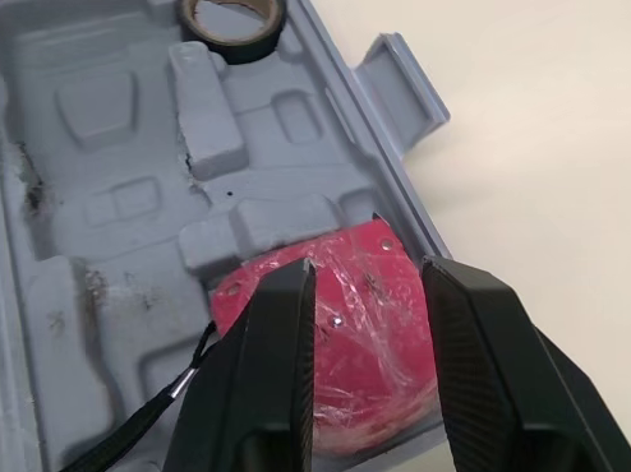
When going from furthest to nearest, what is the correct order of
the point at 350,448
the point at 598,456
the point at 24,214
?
the point at 24,214
the point at 350,448
the point at 598,456

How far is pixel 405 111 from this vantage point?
159 millimetres

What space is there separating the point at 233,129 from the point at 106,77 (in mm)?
55

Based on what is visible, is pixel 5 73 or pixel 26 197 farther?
pixel 5 73

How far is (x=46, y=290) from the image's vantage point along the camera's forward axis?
0.138 metres

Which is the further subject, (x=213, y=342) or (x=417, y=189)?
(x=417, y=189)

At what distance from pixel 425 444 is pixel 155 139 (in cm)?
12.7

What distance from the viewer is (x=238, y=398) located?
0.200 feet

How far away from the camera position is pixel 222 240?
0.485ft

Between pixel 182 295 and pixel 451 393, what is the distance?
8.8 centimetres

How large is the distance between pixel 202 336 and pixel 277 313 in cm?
7.4

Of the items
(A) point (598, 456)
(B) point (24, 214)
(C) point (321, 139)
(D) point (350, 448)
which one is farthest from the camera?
(C) point (321, 139)

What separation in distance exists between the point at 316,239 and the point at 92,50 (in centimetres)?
11.4

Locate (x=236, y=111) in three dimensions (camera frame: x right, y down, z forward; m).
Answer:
(-0.028, -0.043, 0.174)

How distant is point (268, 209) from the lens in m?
0.151

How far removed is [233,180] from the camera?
161mm

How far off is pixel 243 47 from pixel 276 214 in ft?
0.232

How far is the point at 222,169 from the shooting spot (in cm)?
16.0

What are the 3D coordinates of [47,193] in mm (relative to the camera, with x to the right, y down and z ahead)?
(-85, -14, 160)

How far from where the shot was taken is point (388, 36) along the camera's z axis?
162 millimetres

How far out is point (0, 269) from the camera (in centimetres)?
13.7

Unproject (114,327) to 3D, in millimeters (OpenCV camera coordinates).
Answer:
(-56, 25, 140)

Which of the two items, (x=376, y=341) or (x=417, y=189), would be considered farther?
(x=417, y=189)
